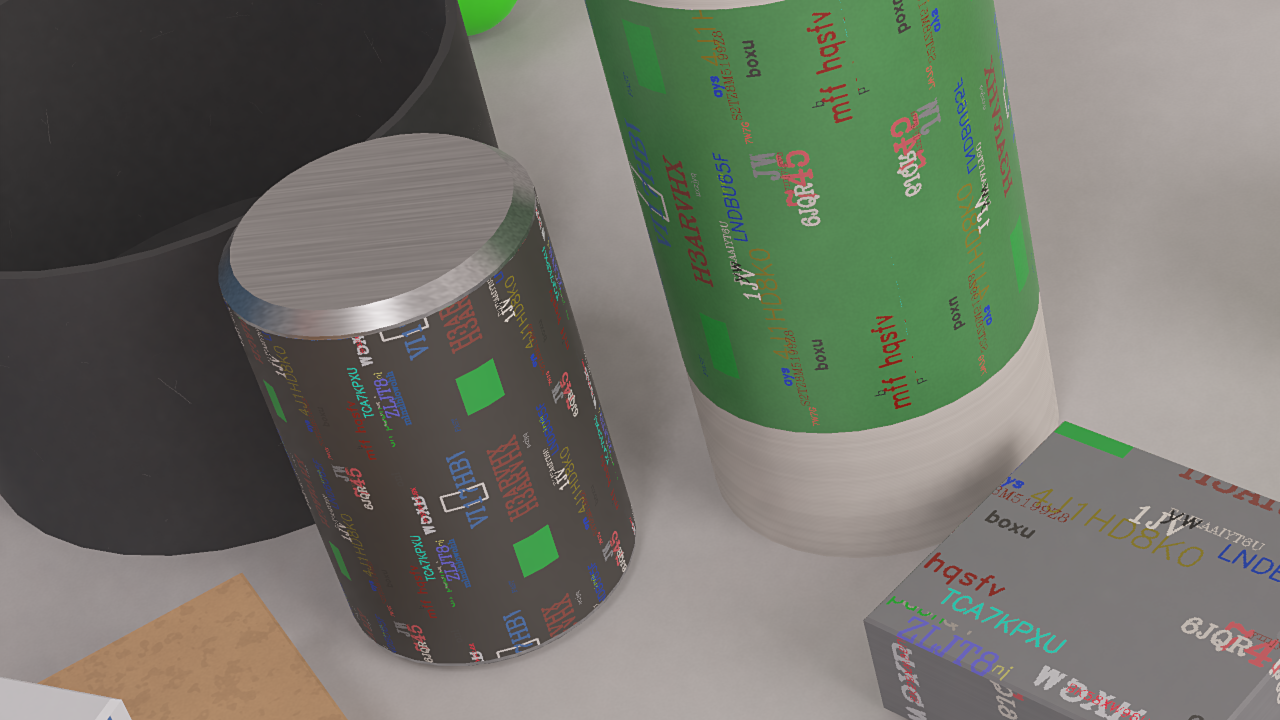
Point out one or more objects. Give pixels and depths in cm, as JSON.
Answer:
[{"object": "can", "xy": [433, 395], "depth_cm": 54.9}]

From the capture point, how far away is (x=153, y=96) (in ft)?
2.492

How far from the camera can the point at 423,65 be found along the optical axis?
2.385 feet

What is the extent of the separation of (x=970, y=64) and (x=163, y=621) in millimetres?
219

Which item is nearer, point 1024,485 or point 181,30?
point 1024,485

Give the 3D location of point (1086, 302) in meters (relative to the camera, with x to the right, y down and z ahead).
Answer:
(0.117, -0.015, 0.660)

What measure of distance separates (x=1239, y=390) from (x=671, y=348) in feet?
0.505

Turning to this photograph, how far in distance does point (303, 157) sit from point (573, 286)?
0.112m

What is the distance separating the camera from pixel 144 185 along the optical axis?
2.533 ft

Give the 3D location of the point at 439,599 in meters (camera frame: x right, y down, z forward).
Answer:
(-0.047, 0.056, 0.586)

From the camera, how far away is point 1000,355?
58.2 cm

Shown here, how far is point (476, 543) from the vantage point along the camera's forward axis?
57.5cm

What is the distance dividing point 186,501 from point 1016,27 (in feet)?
0.974

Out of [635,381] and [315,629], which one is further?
[635,381]

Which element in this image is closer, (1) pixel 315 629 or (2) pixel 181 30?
(1) pixel 315 629

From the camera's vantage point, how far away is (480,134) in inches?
26.32

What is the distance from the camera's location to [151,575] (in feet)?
2.160

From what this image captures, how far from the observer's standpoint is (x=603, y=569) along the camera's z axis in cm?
60.2
